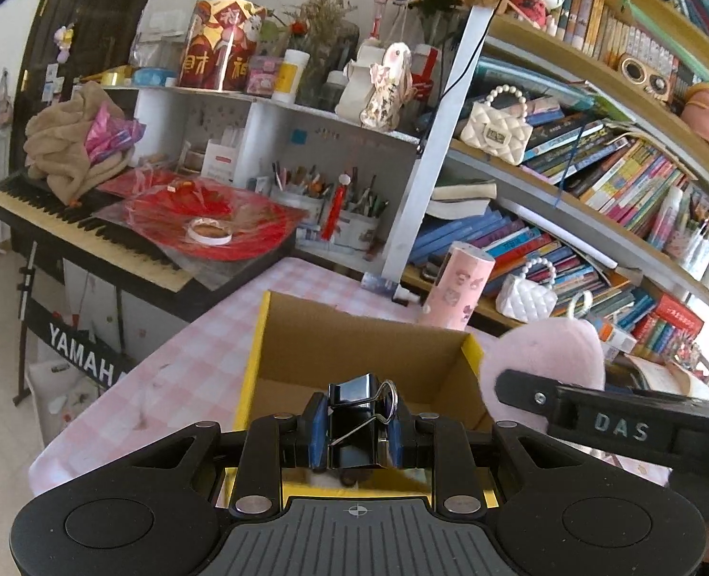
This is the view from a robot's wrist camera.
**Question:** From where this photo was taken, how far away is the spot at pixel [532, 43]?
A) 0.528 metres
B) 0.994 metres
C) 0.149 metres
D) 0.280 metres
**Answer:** A

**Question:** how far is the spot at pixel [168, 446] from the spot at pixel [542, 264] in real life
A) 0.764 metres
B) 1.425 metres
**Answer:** A

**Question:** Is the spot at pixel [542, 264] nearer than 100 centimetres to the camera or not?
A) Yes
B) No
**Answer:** A

